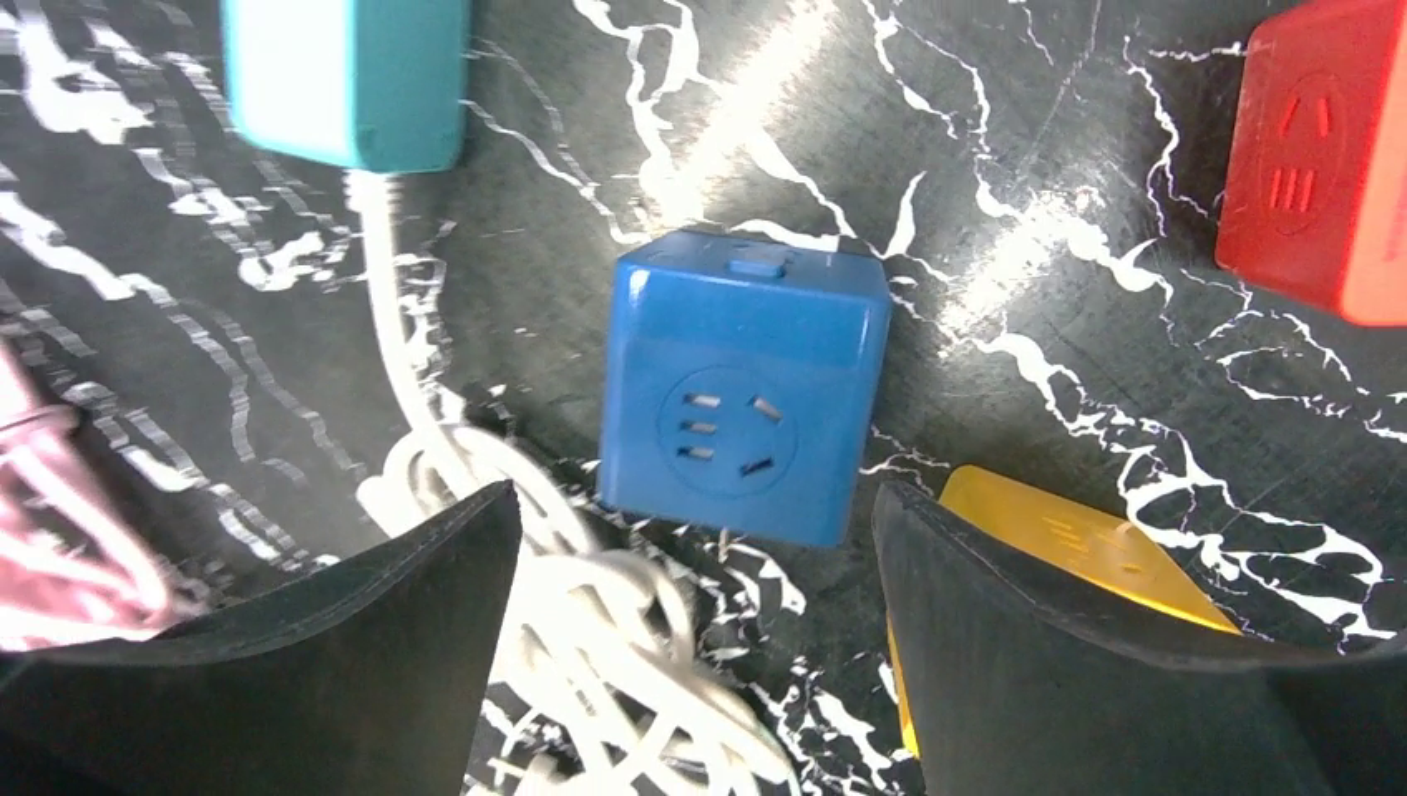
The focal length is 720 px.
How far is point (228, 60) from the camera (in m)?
0.213
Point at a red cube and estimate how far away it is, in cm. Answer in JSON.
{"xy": [1319, 158], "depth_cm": 13.9}
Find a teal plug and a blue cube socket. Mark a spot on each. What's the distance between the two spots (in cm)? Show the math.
Teal plug: at (345, 75), depth ≈ 15.9 cm
Blue cube socket: at (740, 407), depth ≈ 15.8 cm
Gap across the image ≈ 11.5 cm
Depth gap = 15.9 − 15.8 = 0.1 cm
Straight-line distance = √(gap across the image² + depth gap²) = √(11.5² + 0.1²) = 11.5 cm
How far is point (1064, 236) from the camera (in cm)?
18.8
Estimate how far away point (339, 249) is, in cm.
22.7
